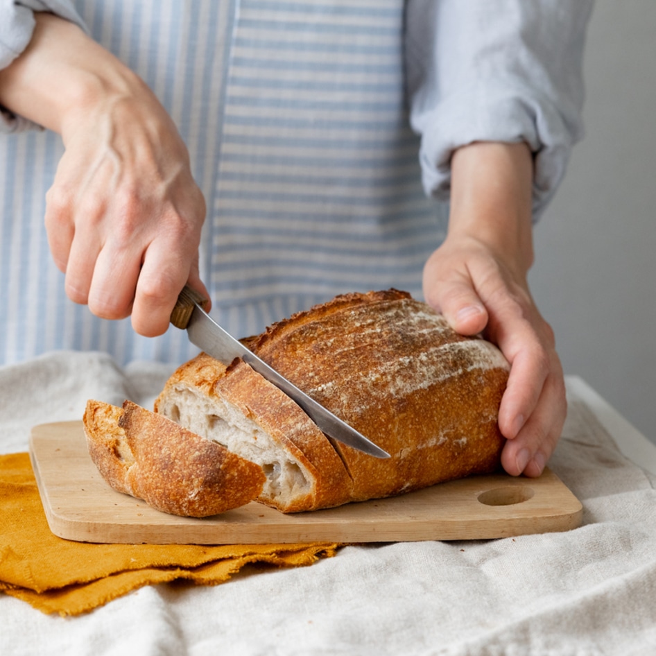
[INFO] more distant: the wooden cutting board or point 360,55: Point 360,55.
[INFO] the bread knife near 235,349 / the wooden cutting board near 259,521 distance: 122mm.
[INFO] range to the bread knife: 851mm.
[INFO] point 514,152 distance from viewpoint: 1070mm.
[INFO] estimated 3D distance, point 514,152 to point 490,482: 316mm.
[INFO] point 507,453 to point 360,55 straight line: 426mm.
